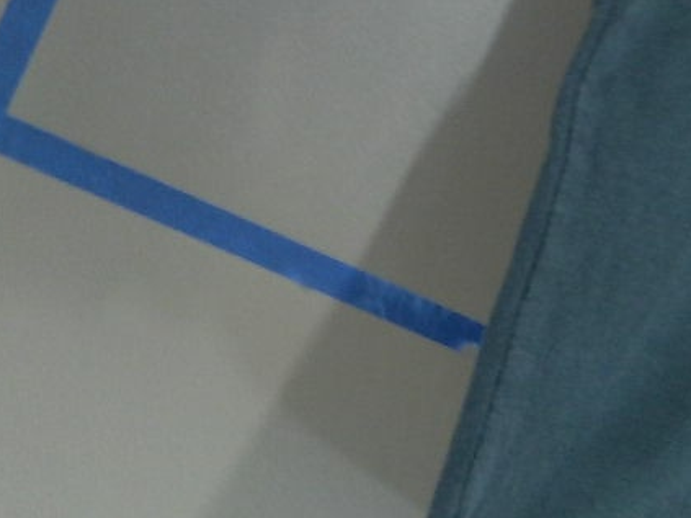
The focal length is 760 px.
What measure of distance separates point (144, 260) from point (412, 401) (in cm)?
8.3

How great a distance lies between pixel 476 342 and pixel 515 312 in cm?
2.1

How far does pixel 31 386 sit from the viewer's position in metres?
0.199

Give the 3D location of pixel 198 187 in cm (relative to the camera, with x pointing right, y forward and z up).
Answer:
(-3.8, 19.9, 1.9)

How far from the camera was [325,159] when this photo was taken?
0.203 m

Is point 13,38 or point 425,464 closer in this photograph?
point 13,38

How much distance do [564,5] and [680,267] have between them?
7.8cm

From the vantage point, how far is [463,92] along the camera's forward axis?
0.677 feet

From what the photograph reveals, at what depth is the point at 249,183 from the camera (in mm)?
201

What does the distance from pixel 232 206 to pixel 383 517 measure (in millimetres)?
97

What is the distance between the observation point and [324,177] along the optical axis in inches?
8.02

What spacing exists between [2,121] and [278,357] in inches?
3.64

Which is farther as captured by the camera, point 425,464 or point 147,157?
point 425,464

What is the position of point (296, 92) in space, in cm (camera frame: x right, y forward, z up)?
(-1.3, 20.0, 4.4)

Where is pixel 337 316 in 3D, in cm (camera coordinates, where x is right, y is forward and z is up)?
(-0.2, 20.8, -1.6)

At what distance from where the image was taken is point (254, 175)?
20.1 centimetres

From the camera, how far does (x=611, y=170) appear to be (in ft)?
0.657

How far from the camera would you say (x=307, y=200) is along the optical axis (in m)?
0.204

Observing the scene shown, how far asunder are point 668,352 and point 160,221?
0.141 meters

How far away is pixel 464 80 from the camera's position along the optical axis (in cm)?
20.6
